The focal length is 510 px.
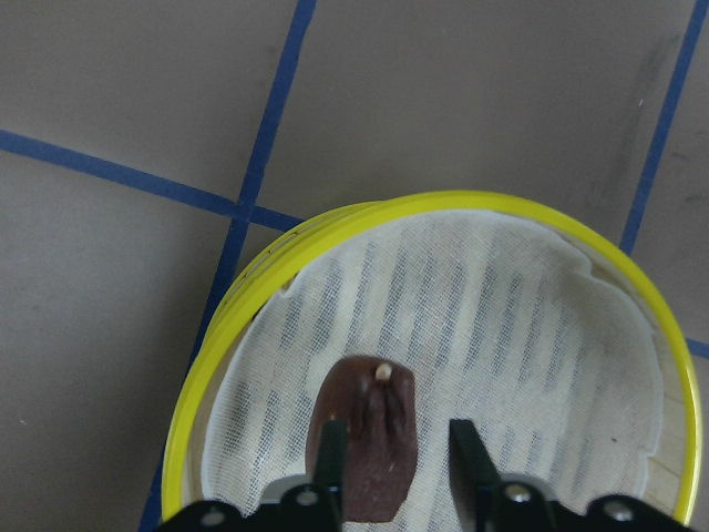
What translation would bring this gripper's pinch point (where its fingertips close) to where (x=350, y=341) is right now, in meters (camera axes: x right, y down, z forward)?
(-0.016, -0.025, 0.064)

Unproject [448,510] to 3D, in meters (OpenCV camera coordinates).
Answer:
(0.042, 0.115, 0.241)

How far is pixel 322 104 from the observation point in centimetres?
29.9

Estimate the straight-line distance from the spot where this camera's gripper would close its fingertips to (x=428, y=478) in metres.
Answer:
0.088

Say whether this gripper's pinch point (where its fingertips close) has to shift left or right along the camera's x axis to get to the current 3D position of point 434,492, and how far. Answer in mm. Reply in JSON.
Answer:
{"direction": "right", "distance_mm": 23}

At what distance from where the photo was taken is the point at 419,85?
30.8 cm

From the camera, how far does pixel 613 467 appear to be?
252mm

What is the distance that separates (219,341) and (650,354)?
0.185 meters

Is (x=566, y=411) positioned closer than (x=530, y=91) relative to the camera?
Yes

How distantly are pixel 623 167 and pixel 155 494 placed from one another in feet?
1.167

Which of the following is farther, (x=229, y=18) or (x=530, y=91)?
(x=530, y=91)

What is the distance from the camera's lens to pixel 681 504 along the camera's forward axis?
0.222m

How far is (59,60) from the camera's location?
0.273 metres

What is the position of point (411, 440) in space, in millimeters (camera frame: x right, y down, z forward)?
(20, 66, 193)

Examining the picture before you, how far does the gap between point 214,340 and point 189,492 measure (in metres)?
0.061

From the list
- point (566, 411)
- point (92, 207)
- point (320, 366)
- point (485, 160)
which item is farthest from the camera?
point (485, 160)

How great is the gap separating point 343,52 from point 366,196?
0.277 ft

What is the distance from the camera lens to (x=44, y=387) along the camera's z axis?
28.5 cm

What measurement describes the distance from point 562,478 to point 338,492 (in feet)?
0.567

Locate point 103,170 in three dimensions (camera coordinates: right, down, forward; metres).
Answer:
(-0.140, -0.052, 0.281)

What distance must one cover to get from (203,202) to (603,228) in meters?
0.254

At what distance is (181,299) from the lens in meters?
0.294

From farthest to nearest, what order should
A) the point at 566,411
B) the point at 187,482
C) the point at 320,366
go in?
1. the point at 566,411
2. the point at 320,366
3. the point at 187,482

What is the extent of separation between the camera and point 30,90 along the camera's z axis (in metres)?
0.272

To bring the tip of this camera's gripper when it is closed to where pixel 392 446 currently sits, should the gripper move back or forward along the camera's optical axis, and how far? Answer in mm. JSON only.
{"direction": "forward", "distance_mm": 29}

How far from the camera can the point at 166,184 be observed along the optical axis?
28.7 cm

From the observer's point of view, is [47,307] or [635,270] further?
[47,307]
